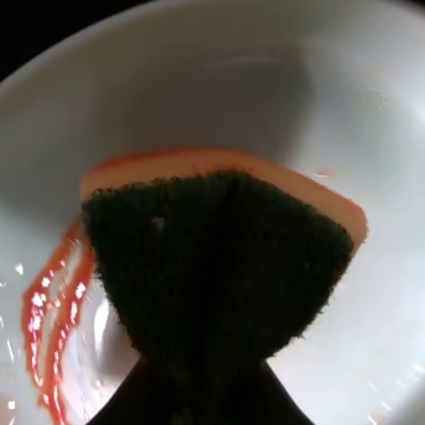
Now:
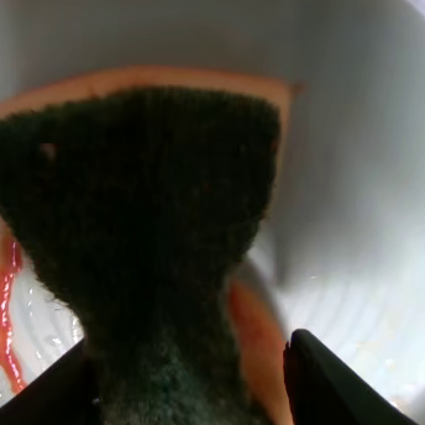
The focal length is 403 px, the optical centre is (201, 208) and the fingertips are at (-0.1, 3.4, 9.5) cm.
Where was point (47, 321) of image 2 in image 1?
[94, 369]
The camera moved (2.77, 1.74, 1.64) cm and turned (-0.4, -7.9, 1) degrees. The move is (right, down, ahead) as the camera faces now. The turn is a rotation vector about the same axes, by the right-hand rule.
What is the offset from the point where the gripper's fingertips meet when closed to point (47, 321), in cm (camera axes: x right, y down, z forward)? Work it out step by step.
In image 1: (94, 369)
Lens distortion: small
With the camera's turn undone = (94, 369) rotated by (0.4, 7.9, -1) degrees = (155, 363)
Disparity in x = 155 - 47 = 108 px
Pixels from centre = 155 - 201 = -46 px
Depth = (focal length * move right - pixels from centre * move ahead) / disparity = (403 * 2.77 - (-46) * 1.64) / 108 = (1116.31 - (-75.44)) / 108 = 1191.75 / 108 = 11.0 cm
Right of the camera = (x - centre x) * depth / focal length = (47 - 201) * 11.0 / 403 = -4.2 cm
Down from the camera = (y - centre y) * depth / focal length = (321 - 208) * 11.0 / 403 = 3.1 cm
Offset = (right, down, depth) - fingertips = (-4.2, 3.1, 11.0) - (-0.1, 3.4, 9.5) = (-4.1, -0.3, 1.5) cm
If I closed now, would that point be between the fingertips? maybe
